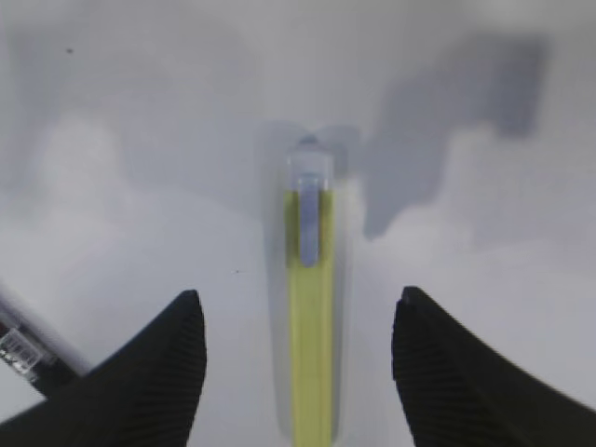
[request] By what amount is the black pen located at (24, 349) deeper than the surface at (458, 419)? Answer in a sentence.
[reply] My estimate is 3.6 in.
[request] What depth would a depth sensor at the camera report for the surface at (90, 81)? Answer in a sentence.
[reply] I'd estimate 5.5 in.
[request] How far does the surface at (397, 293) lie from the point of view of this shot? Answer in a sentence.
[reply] The camera is 6.3 in from the surface at (397, 293).
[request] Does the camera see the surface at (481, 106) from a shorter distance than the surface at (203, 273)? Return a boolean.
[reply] True
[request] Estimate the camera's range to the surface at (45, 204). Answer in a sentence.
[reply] It's roughly 6.1 in from the lens.
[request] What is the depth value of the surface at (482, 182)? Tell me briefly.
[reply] Roughly 5.6 in from the viewpoint.
